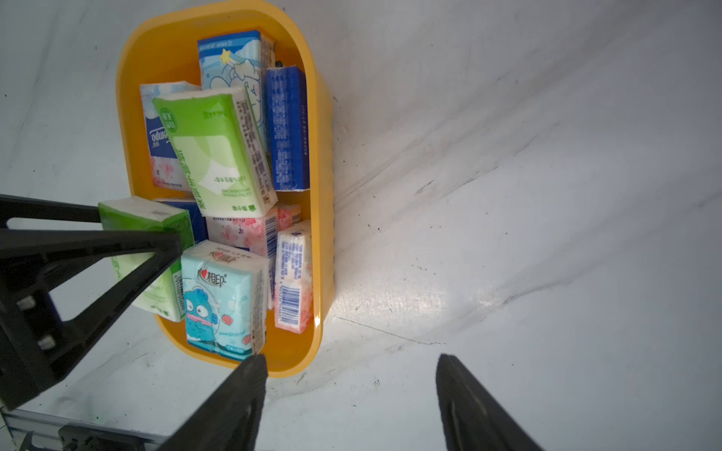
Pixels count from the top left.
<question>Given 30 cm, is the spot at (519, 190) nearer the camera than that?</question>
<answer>Yes</answer>
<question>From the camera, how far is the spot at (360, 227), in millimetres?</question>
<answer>223</answer>
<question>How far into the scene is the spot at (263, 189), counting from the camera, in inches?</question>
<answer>6.8</answer>
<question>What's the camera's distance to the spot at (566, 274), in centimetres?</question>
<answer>18.5</answer>
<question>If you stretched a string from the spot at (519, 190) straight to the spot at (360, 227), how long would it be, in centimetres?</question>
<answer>12.4</answer>
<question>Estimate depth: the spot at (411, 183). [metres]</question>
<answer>0.204</answer>
